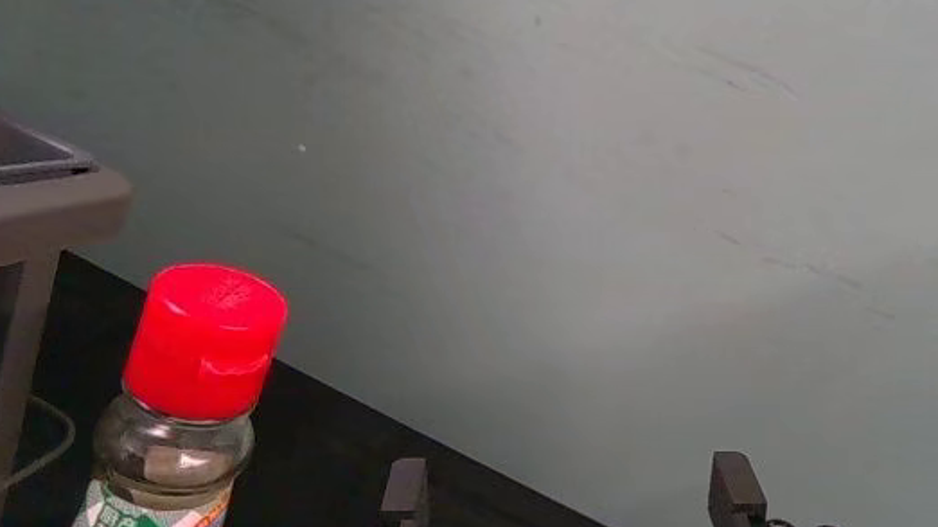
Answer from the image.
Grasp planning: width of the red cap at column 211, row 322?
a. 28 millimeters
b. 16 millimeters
a
